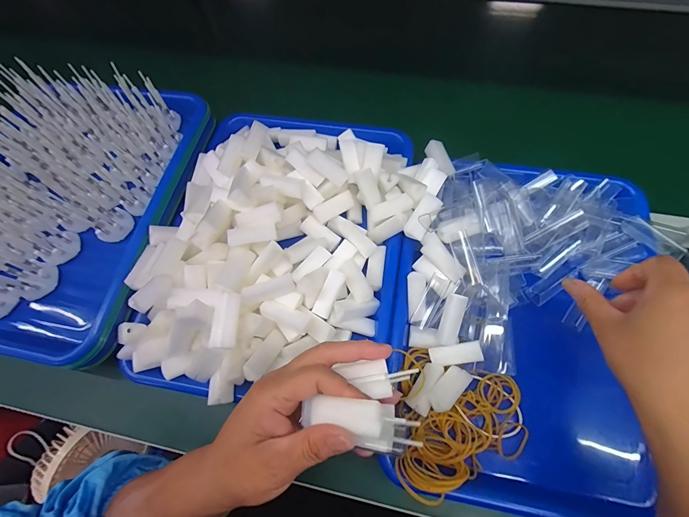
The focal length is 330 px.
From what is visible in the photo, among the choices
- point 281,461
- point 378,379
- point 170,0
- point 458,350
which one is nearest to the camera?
point 281,461

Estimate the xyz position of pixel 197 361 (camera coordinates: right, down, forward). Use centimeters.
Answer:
(-13.1, 9.1, 29.1)

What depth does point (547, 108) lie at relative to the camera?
3.983ft

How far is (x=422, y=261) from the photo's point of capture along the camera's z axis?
32.7cm

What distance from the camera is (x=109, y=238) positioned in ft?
1.162

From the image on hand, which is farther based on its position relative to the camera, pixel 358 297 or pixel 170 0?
pixel 170 0

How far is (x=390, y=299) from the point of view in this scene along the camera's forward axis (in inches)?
12.62

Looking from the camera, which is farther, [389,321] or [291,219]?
[291,219]

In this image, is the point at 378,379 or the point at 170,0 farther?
the point at 170,0

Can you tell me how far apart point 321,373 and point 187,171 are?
0.297 m

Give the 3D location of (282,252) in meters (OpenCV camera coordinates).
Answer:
(-0.060, -0.006, 0.316)

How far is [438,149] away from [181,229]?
0.957 ft

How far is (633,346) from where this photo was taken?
219 millimetres

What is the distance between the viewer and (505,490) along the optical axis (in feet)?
0.910

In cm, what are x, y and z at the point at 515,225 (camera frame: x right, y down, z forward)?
(17.4, -3.4, 33.4)

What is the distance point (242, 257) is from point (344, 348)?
0.142m

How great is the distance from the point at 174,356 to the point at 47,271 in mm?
166

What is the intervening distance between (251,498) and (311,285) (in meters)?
0.162

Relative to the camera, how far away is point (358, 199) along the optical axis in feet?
1.224

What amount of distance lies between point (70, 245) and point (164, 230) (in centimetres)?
10.6

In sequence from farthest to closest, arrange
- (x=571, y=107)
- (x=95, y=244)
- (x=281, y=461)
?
(x=571, y=107) > (x=95, y=244) > (x=281, y=461)

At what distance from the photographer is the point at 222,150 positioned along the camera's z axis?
370 mm

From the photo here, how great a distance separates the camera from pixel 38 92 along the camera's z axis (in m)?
0.384
